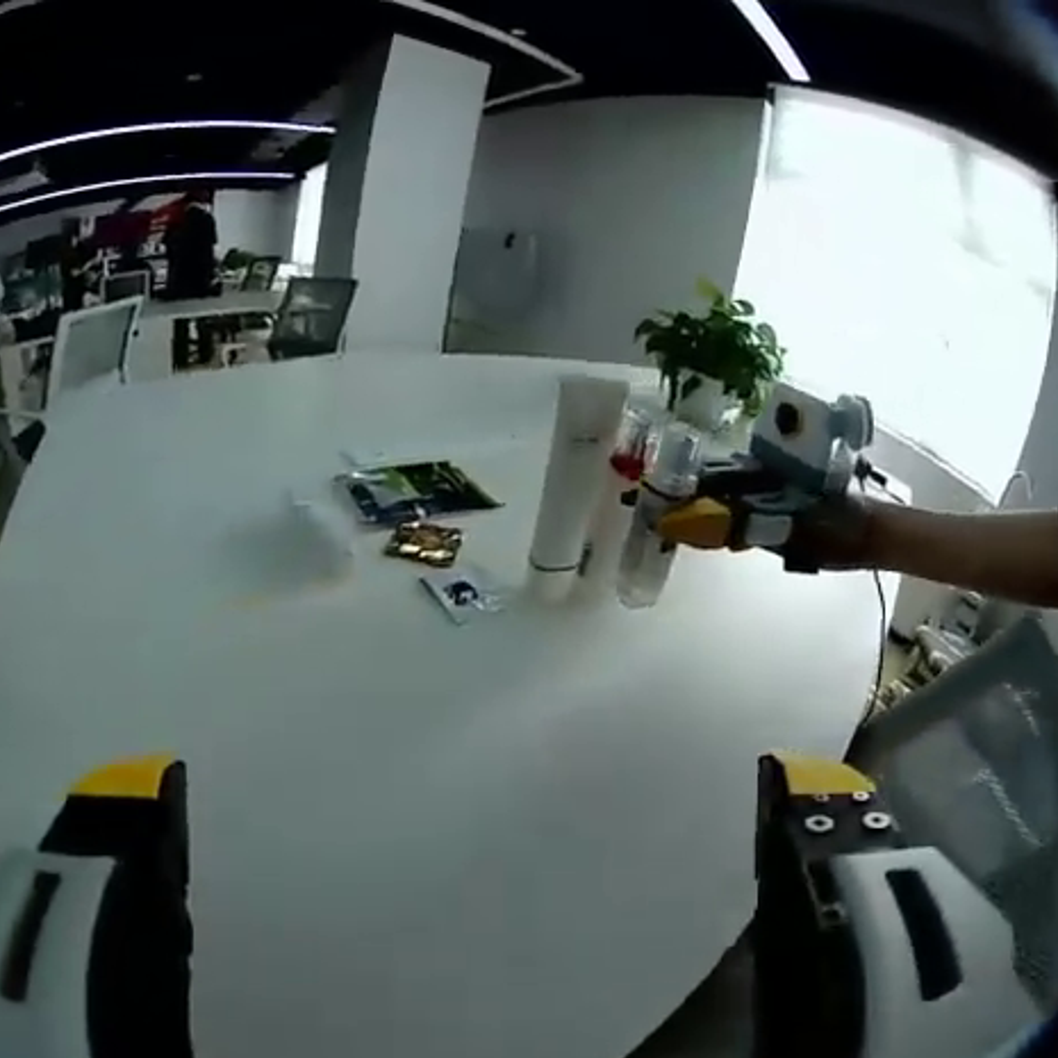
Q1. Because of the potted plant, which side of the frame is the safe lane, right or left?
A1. left

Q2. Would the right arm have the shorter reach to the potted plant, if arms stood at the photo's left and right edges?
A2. yes

